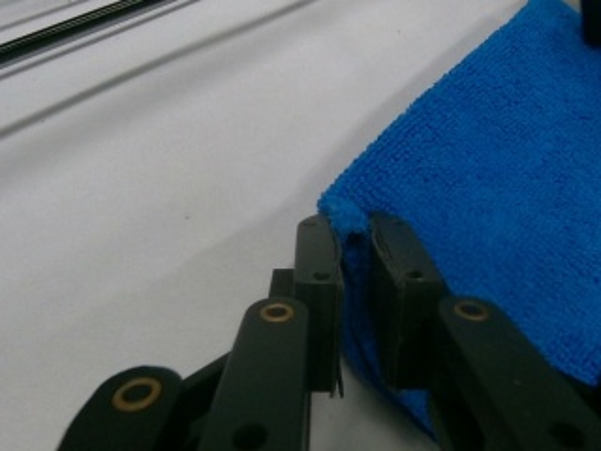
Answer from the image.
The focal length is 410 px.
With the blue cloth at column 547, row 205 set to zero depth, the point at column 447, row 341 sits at -4.4 centimetres.
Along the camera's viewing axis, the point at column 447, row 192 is 10.3 centimetres out.
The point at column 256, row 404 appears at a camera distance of 4.9 centimetres.
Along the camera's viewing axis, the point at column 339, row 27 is 15.3 centimetres out.
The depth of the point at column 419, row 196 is 10.2 centimetres.
